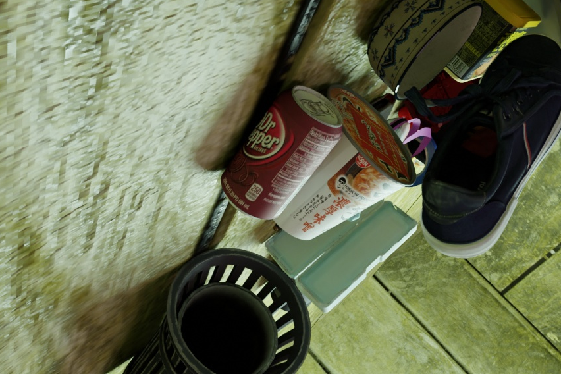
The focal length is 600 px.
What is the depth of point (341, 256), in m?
0.865
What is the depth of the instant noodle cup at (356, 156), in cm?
60.2
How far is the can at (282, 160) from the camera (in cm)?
52.3
